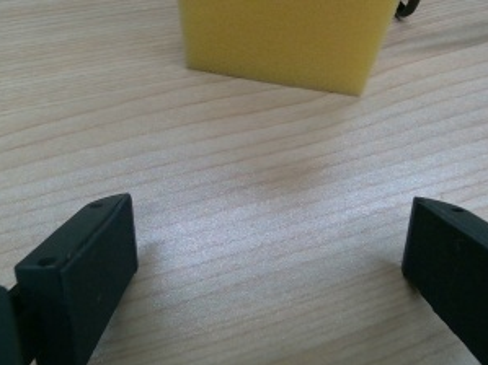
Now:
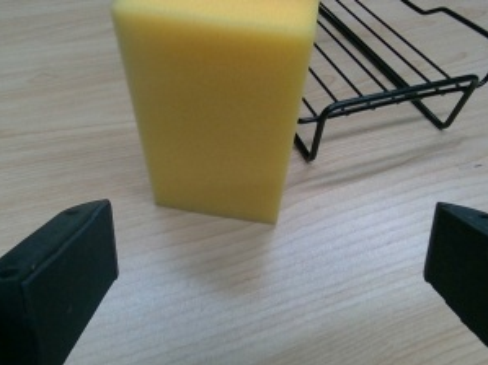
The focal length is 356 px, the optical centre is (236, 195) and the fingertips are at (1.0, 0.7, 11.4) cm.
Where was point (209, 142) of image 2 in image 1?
out of view
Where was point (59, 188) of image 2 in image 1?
[53, 46]
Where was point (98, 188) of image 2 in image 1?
[107, 47]
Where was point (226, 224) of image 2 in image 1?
[288, 94]
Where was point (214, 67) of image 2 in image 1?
out of view
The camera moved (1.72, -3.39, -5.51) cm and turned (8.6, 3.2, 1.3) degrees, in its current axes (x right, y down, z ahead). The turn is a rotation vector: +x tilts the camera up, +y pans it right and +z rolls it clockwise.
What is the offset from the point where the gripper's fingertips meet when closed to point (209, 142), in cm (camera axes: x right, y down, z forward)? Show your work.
Match in image 1: out of view, so can't triangulate
Depth ≈ 15.4 cm
Right of the camera = (x − centre x) × depth / focal length = (209 − 236) × 15.4 / 356 = -1.2 cm
Down from the camera = (y − centre y) × depth / focal length = (142 − 195) × 15.4 / 356 = -2.3 cm
From the fingertips = (right, down, depth) − fingertips = (-1.2, -2.3, 15.4) − (1.0, 0.7, 11.4) = (-2.2, -3.0, 4.0) cm
Would closing now pinch that exact spot? no
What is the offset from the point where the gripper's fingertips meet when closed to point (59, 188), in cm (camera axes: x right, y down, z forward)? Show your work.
Match in image 1: (53, 46)
Lens distortion: small
With the camera's turn undone = (53, 46) rotated by (-8.6, -3.2, -1.3) degrees = (34, 106)
Parallax in y = 106 − 188 = -82 px
Pixels from centre = 106 − 195 = -89 px
Depth = (focal length × move down − pixels from centre × move ahead) / parallax = (356 × (-3.39) − (-89) × (-5.51)) / (-82) = (-1206.84 − 490.39) / (-82) = -1697.23 / (-82) = 20.7 cm
Right of the camera = (x − centre x) × depth / focal length = (59 − 236) × 20.7 / 356 = -10.3 cm
Down from the camera = (y − centre y) × depth / focal length = (188 − 195) × 20.7 / 356 = -0.4 cm
From the fingertips = (right, down, depth) − fingertips = (-10.3, -0.4, 20.7) − (1.0, 0.7, 11.4) = (-11.3, -1.1, 9.3) cm
Would closing now pinch that exact spot? no
